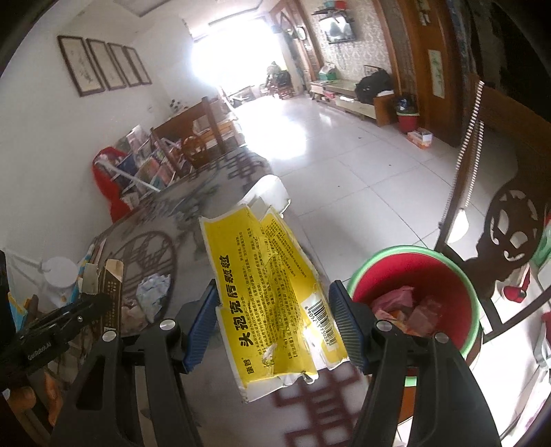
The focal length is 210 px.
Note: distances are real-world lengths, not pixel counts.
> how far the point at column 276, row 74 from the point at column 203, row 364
roughly 5.1m
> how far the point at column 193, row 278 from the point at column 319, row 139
roughly 2.2m
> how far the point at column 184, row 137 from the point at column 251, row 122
roughly 2.7m
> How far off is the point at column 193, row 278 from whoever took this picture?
roughly 0.4m
